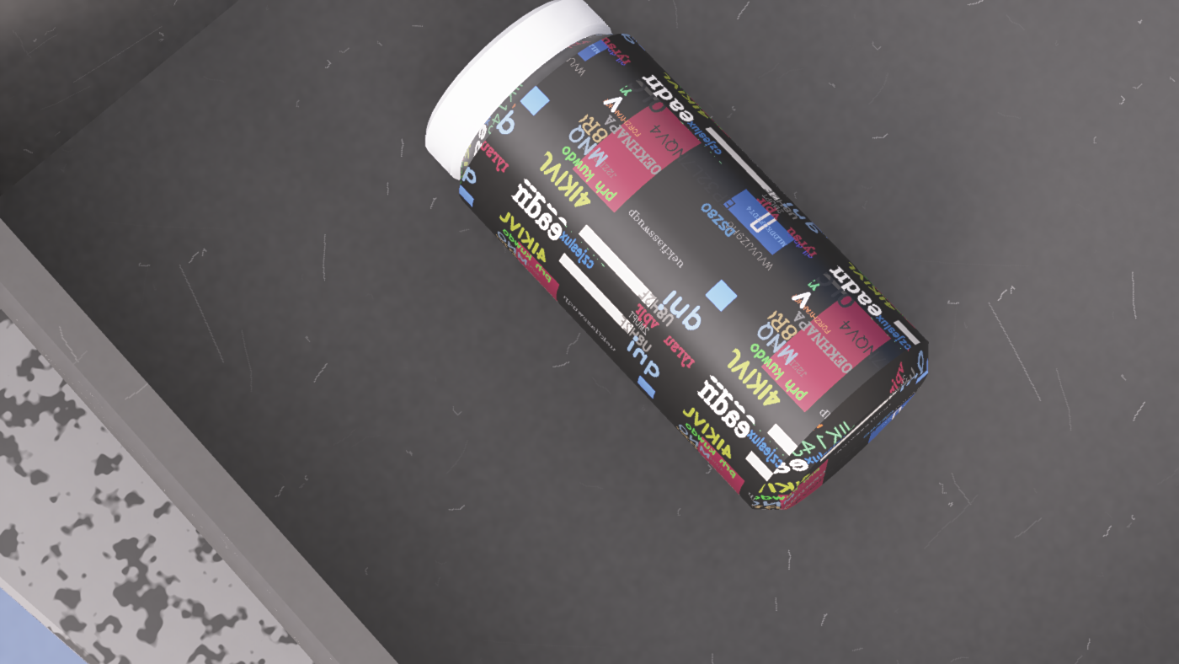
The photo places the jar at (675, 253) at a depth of 81 centimetres.
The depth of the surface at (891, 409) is 84 centimetres.
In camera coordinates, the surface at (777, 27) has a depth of 90 centimetres.
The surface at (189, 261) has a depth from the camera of 88 centimetres.
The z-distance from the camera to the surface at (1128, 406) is 87 centimetres.
